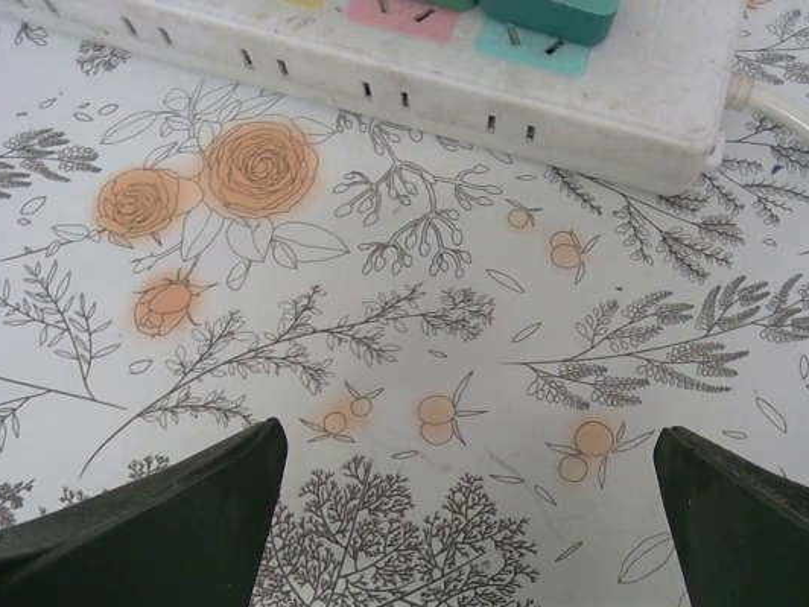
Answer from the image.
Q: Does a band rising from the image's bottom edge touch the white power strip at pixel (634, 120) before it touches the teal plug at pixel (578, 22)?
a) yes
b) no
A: a
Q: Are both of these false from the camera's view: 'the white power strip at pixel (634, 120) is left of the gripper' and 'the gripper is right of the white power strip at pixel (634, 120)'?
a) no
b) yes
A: b
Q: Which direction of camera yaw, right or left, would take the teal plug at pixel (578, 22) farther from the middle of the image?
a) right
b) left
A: b
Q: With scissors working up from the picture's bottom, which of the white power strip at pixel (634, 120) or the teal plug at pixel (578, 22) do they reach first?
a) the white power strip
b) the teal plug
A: a
